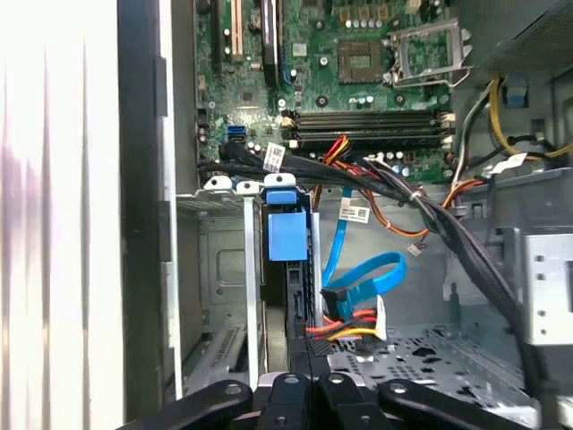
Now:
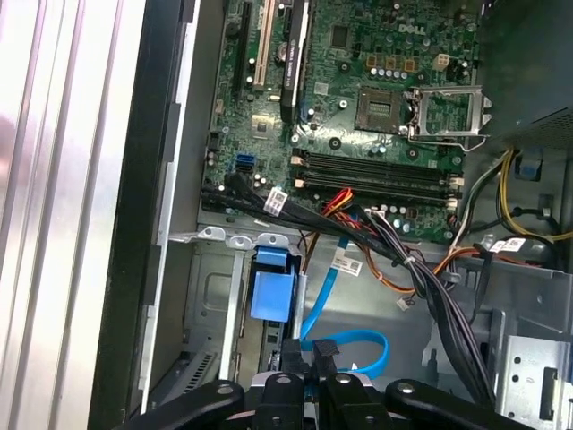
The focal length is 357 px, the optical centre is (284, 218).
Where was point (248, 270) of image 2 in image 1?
[259, 217]
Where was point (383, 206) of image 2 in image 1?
[380, 153]
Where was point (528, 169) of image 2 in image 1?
[516, 98]
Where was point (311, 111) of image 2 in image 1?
[293, 72]
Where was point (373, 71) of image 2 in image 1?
[348, 24]
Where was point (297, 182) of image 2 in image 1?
[291, 142]
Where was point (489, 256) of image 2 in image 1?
[492, 179]
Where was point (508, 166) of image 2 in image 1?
[495, 94]
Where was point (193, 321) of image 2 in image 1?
[210, 301]
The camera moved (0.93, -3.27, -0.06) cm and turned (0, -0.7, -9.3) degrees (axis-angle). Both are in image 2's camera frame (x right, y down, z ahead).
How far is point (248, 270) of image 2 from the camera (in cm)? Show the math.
In image 1: (259, 217)
Lens distortion: small
With the camera's turn undone = (259, 217) rotated by (0, 0.7, 9.3) degrees = (264, 213)
Disparity in y = 213 - 270 = -57 px
Pixels from centre = 213 - 218 = -5 px
Depth = (focal length * move down - pixels from centre * move ahead) / disparity = (357 * (-3.27) - (-5) * (-0.06)) / (-57) = (-1167.39 - 0.3) / (-57) = -1167.69 / (-57) = 20.5 cm
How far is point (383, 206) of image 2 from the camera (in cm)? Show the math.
In image 1: (380, 153)
Lens distortion: small
With the camera's turn undone = (380, 153) rotated by (0, 0.7, 9.3) degrees = (394, 170)
Disparity in y = 170 - 206 = -36 px
Pixels from centre = 170 - 218 = -48 px
Depth = (focal length * move down - pixels from centre * move ahead) / disparity = (357 * (-3.27) - (-48) * (-0.06)) / (-36) = (-1167.39 - 2.88) / (-36) = -1170.27 / (-36) = 32.5 cm
